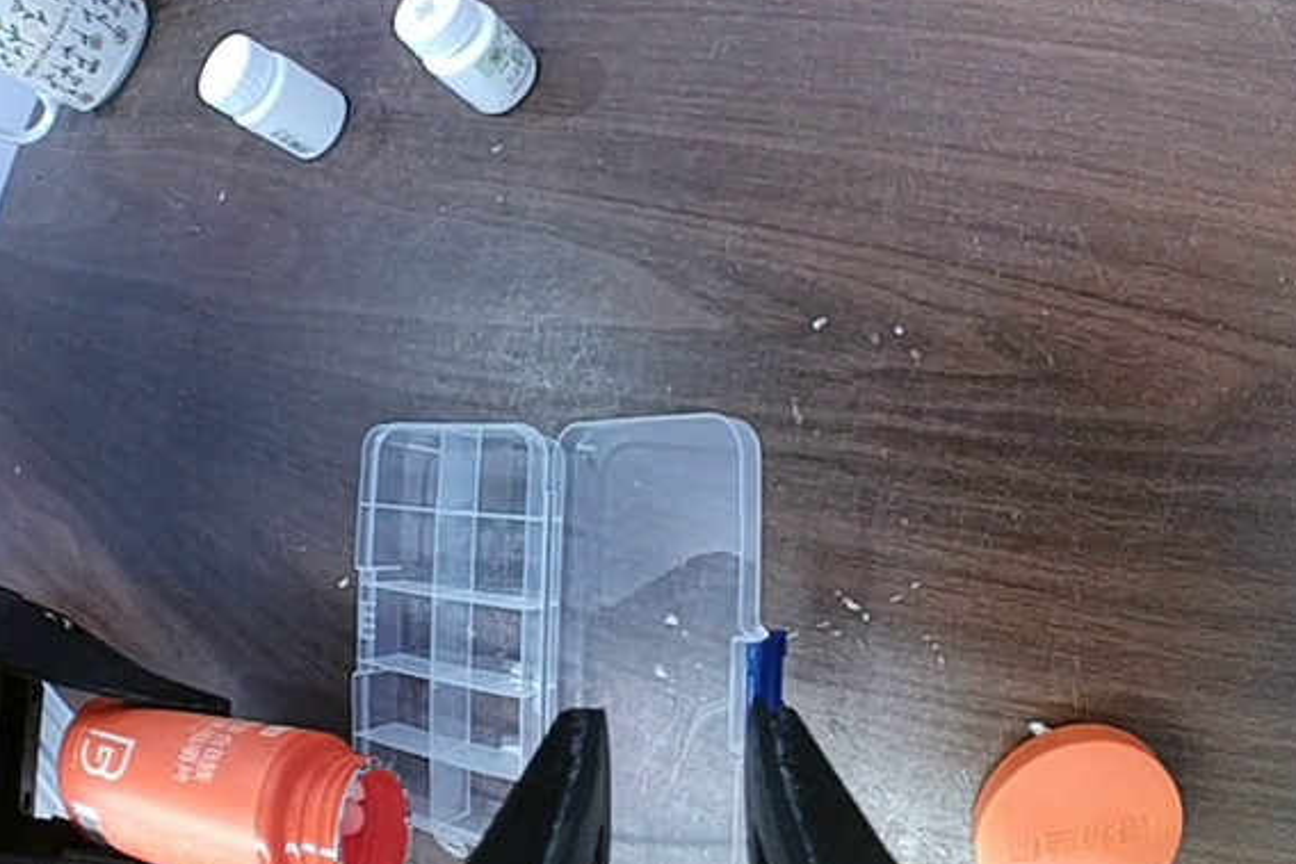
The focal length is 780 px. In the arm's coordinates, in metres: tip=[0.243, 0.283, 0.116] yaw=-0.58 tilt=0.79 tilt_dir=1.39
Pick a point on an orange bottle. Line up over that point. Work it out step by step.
Orange bottle: at (204, 799)
Where the gripper would land: (826, 645)
Offset right in the picture ~ -0.137 m
Offset up in the picture ~ -0.043 m
Picture right, in the arm's axes = (cos(yaw), sin(yaw)) = (cos(-0.58), sin(-0.58)) = (0.836, -0.548)
Picture up, in the arm's axes = (-sin(yaw), cos(yaw)) = (0.548, 0.836)
Move = offset right * picture right + offset up * picture up = -0.137 * (0.836, -0.548) + (-0.043) * (0.548, 0.836) = (-0.138, 0.039) m
Goal = tip + move = (0.243, 0.283) + (-0.138, 0.039) = (0.105, 0.322) m
Length of the move = sqrt((-0.138)**2 + 0.039**2) = 0.143 m
Already lined up (within 0.02 m)? 0.143 >= 0.02, so no
